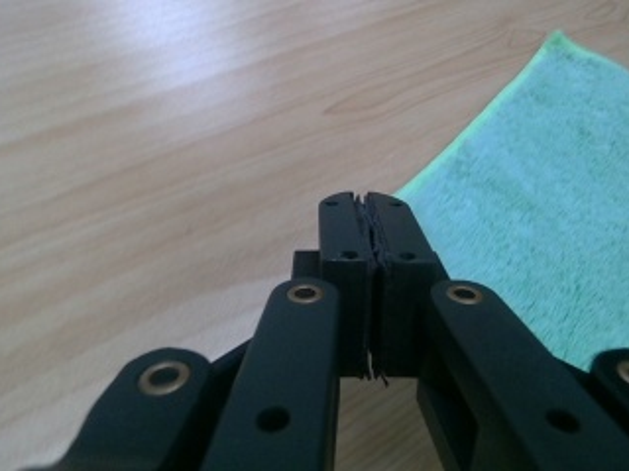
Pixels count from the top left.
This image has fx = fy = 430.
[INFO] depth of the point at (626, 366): 6.1 cm
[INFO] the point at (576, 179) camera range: 19.1 cm
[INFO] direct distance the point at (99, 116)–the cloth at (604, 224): 22.7 cm
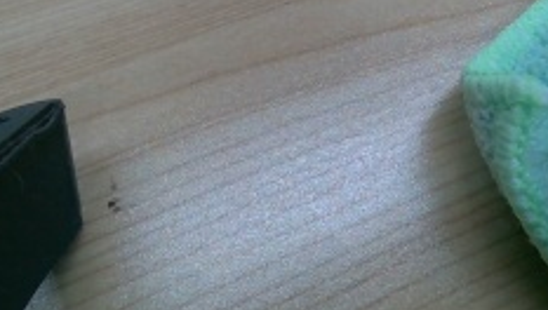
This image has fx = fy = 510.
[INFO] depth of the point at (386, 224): 9.6 cm
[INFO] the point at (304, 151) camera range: 10.2 cm
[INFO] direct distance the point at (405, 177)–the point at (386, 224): 1.0 cm
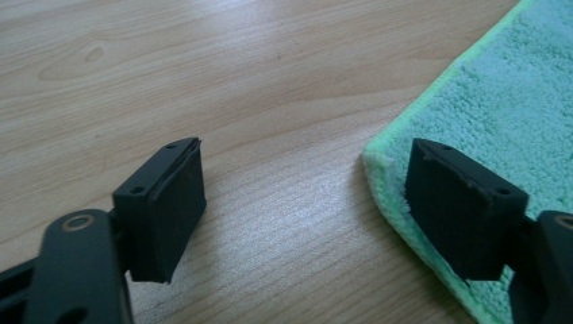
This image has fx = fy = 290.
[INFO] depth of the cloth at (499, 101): 11.1 cm
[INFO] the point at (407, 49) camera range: 13.9 cm
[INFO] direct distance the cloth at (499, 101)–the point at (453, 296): 7.5 cm
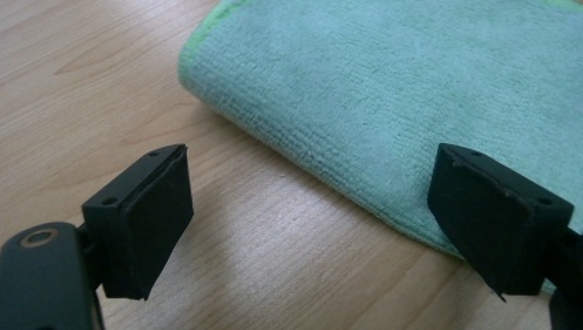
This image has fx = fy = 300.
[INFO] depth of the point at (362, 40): 11.0 cm
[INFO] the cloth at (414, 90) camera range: 10.4 cm
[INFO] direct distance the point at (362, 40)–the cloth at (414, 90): 2.7 cm
